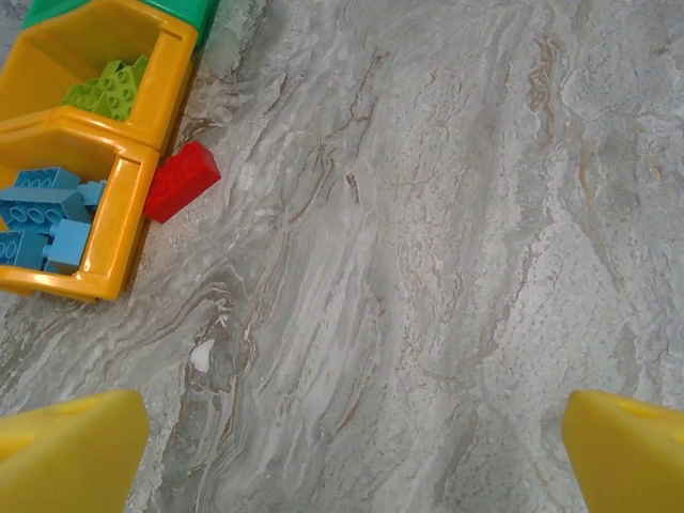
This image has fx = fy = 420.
| end effector to the blue lego at [19, 246] axial | 220 millimetres |
| the blue lego at [19, 246] lateral offset | 256 millimetres left |
